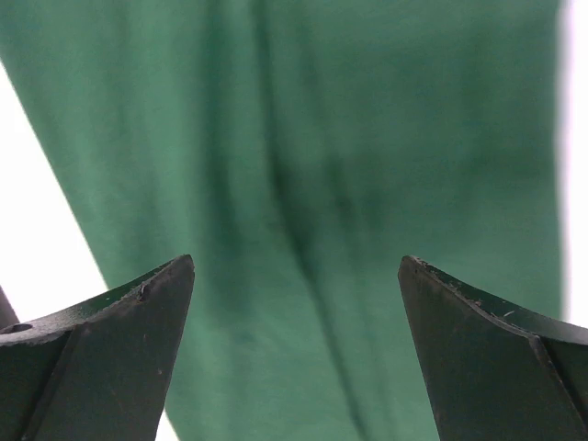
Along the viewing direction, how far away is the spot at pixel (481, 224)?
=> 0.191 metres
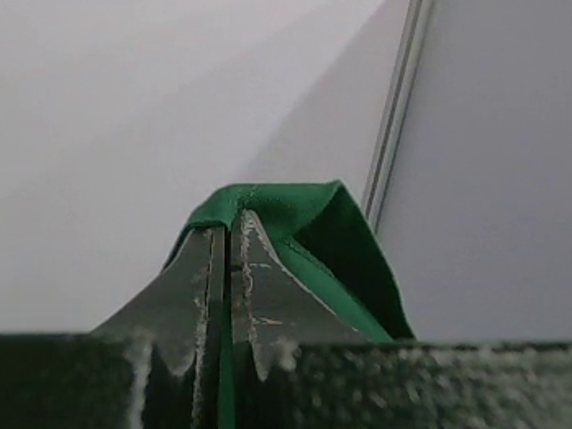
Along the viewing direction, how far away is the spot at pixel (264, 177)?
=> 0.917 metres
